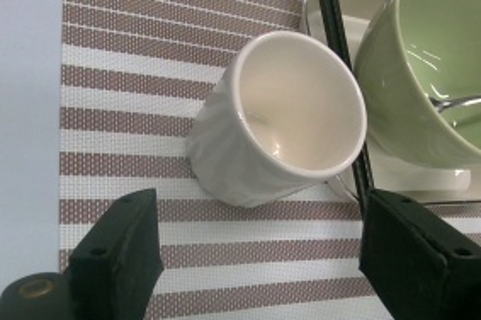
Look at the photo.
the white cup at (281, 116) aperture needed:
5.9 centimeters
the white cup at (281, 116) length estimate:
8.4 centimeters
